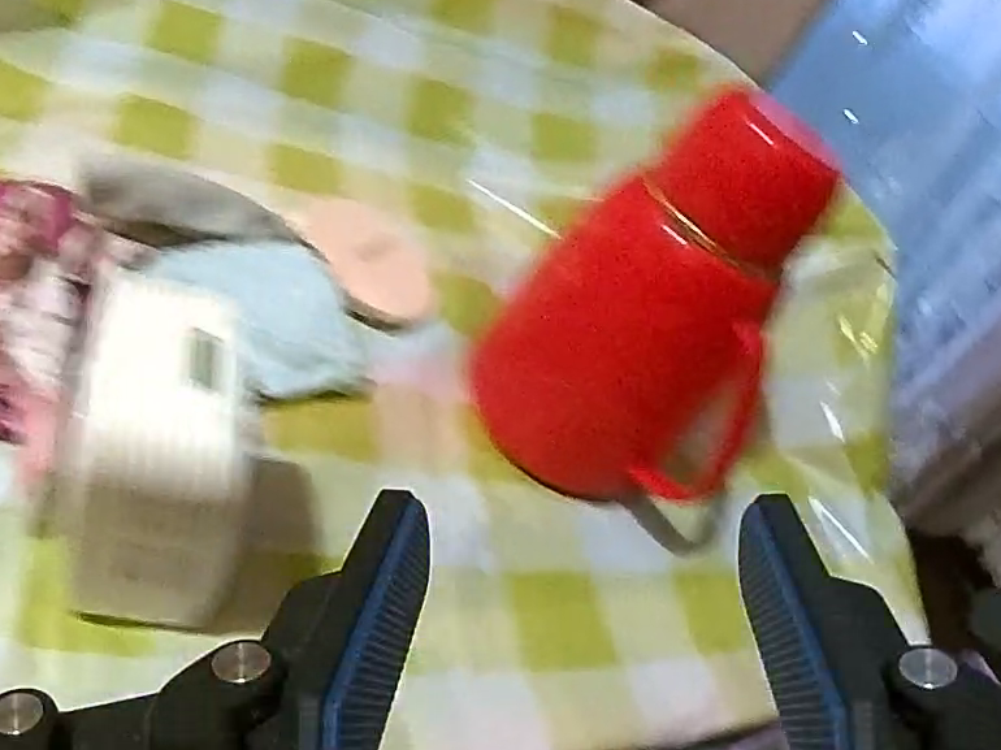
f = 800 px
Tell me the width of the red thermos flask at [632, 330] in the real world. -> About 12.2 cm
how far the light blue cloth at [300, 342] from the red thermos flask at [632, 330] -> About 16.5 cm
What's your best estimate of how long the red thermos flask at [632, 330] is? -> About 23.2 cm
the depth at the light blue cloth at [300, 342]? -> About 38.5 cm
